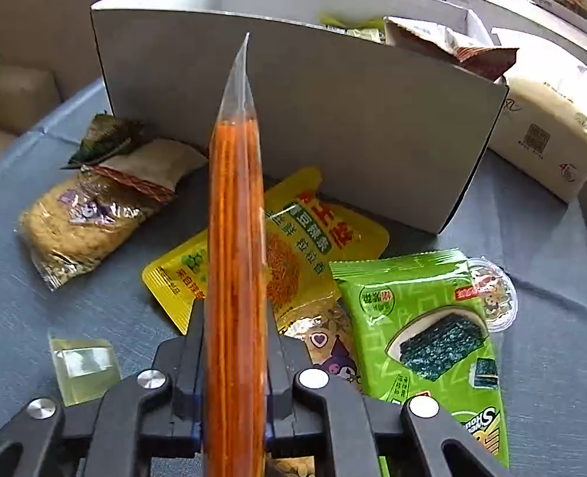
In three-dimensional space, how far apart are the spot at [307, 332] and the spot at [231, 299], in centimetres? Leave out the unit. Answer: 10.5
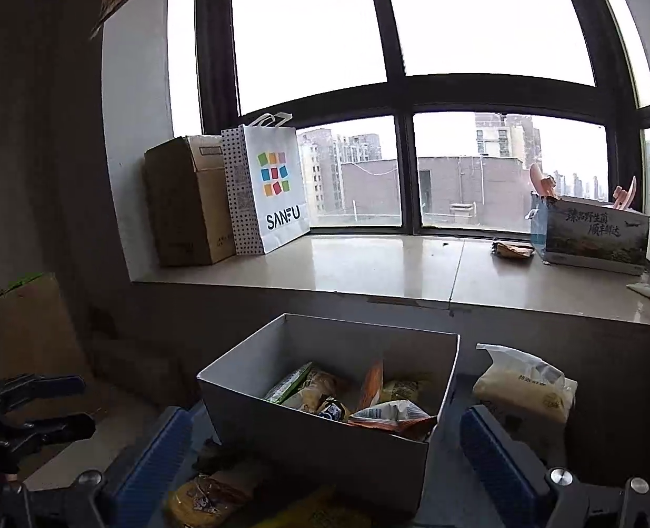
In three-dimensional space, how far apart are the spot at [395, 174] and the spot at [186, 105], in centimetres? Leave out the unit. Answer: 85.1
